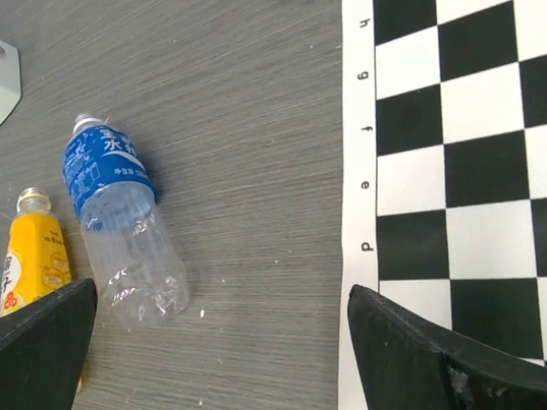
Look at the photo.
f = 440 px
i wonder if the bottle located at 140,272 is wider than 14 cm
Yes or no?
No.

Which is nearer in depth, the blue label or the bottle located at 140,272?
bottle

